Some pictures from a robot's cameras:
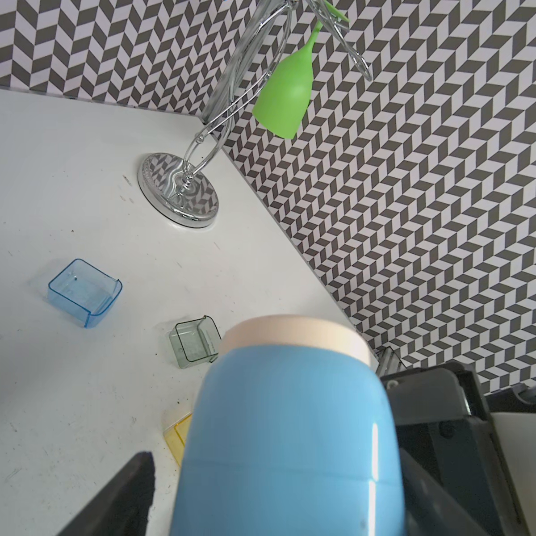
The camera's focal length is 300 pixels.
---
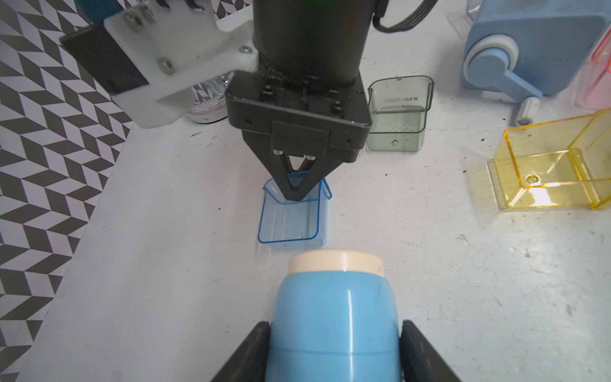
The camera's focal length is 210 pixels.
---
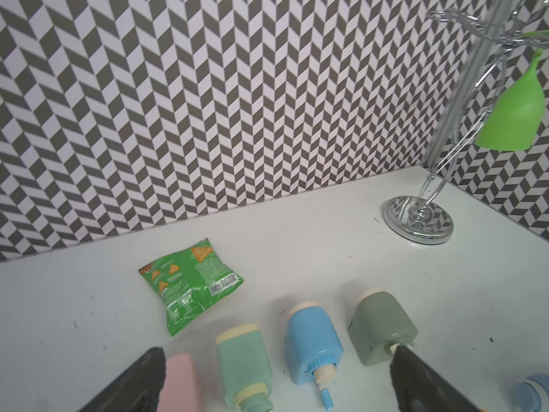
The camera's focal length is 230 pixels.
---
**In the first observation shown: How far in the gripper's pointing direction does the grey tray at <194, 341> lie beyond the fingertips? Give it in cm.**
28 cm.

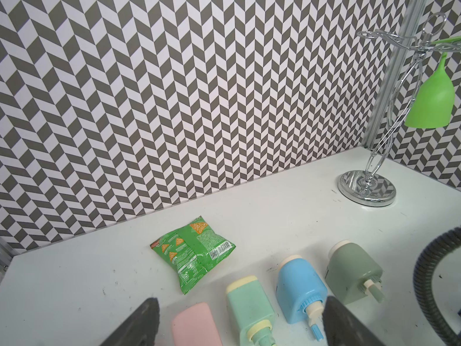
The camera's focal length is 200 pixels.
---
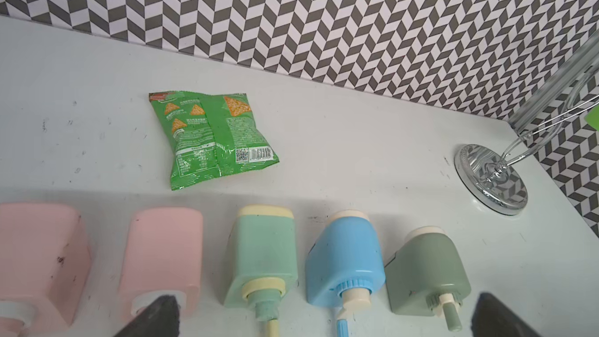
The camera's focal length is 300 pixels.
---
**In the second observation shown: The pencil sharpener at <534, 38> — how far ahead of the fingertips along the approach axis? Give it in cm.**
12 cm.

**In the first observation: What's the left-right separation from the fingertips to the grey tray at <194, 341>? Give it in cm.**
8 cm to the left.

